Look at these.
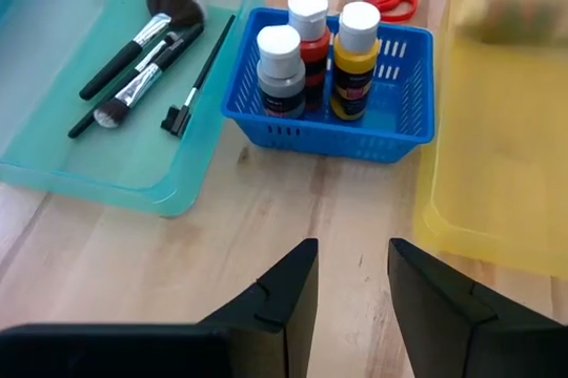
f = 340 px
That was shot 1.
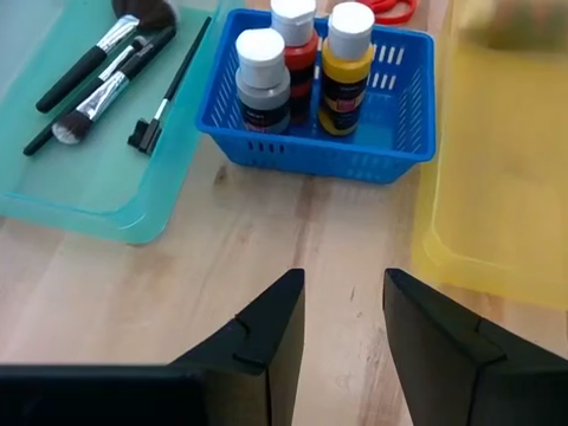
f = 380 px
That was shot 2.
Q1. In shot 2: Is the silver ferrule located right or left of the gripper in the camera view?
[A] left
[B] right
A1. A

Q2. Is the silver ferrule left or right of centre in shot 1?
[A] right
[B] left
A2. B

